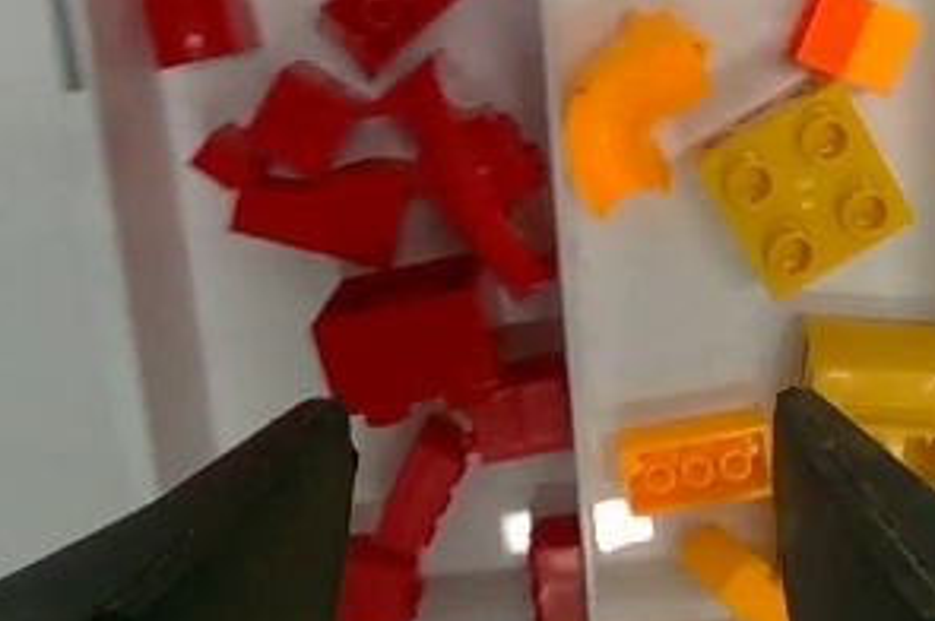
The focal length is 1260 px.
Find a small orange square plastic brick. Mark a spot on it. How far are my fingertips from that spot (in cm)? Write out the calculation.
Where the fingertips would meet: pixel (561, 421), depth ≈ 14.9 cm
Small orange square plastic brick: pixel (847, 36), depth ≈ 23.4 cm
Ahead = object depth − fingertip depth = 23.4 − 14.9 = 8.5 cm
Right of the fingertips ≈ 5.0 cm
Down from the fingertips ≈ -6.1 cm
Straight-line distance = √(ahead² + right² + down²) = √(8.5² + 5.0² + (-6.1)²) = 11.6 cm
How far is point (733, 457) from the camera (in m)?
0.26
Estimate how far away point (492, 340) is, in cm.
23.5
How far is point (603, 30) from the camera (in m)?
0.25
